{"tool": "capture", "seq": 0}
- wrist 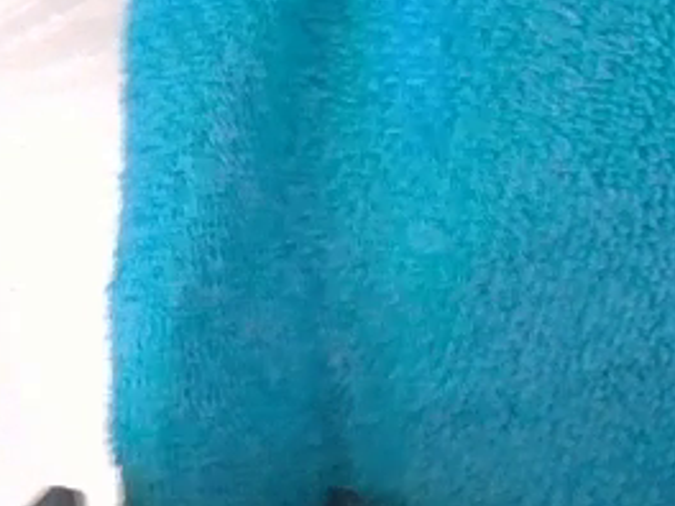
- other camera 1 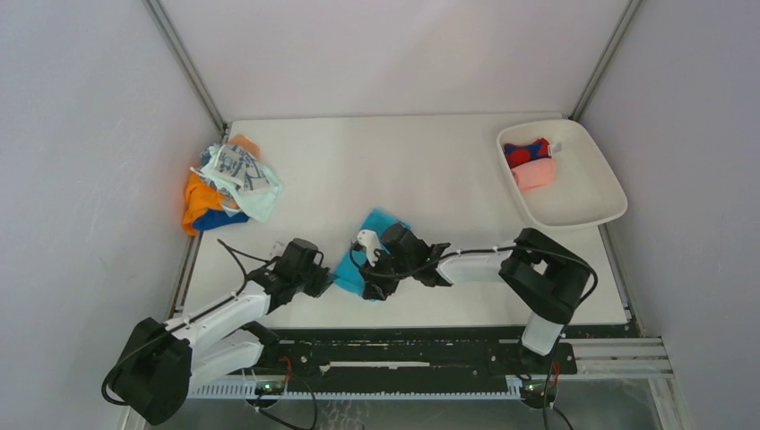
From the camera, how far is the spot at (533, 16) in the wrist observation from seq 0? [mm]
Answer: 149 mm.
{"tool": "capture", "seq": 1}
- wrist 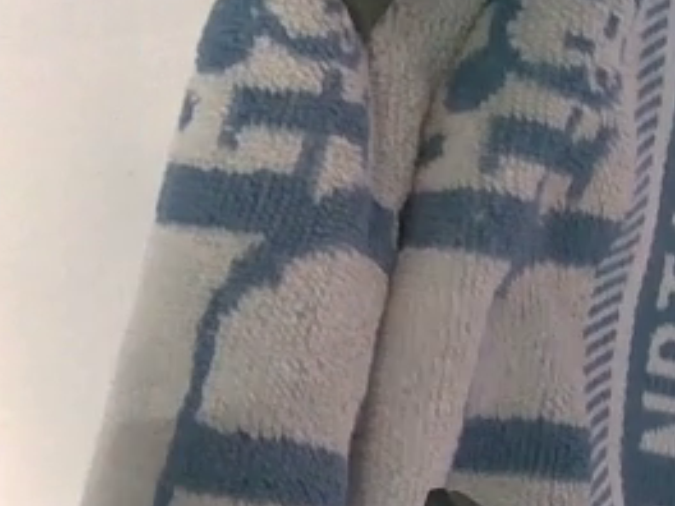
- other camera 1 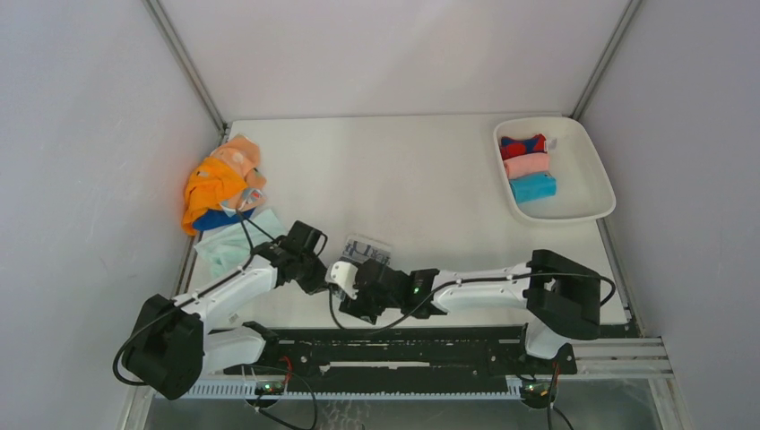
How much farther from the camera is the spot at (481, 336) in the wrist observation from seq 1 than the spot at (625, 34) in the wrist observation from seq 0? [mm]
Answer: 33 mm.
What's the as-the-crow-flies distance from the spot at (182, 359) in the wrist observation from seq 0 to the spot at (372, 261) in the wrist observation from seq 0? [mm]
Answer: 30 mm.
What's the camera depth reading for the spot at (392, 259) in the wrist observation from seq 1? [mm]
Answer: 178 mm.
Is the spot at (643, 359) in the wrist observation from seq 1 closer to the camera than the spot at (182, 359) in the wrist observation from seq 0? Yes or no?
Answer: No.
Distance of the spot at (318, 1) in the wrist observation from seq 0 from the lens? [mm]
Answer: 154 mm.
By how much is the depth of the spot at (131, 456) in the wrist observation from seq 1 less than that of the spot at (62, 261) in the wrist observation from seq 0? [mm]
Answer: 23 mm.
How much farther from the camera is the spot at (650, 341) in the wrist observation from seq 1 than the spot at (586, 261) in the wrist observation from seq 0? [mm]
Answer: 52 mm.
